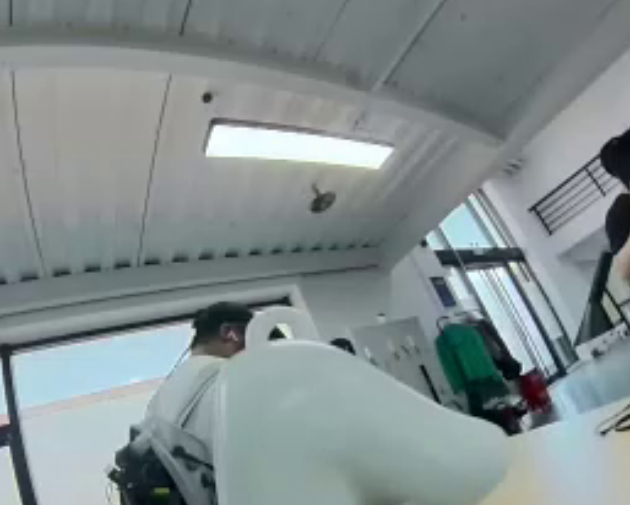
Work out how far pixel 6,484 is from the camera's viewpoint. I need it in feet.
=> 6.3
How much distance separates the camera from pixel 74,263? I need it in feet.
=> 8.1
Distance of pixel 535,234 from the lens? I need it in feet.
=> 20.9
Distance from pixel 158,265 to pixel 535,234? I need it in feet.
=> 20.9
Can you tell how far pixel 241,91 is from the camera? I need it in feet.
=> 6.5
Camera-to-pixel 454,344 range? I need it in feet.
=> 12.8
